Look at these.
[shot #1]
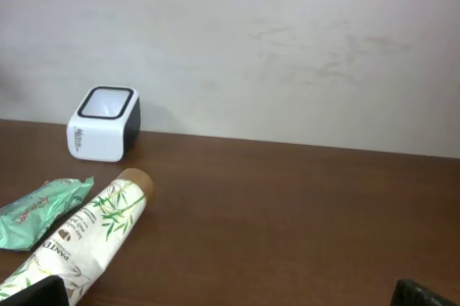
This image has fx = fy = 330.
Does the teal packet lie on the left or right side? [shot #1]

Left

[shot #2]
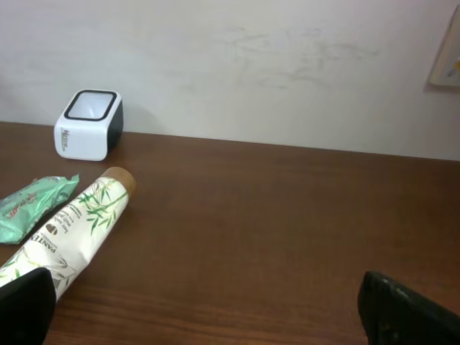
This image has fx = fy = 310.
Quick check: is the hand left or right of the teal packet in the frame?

Right

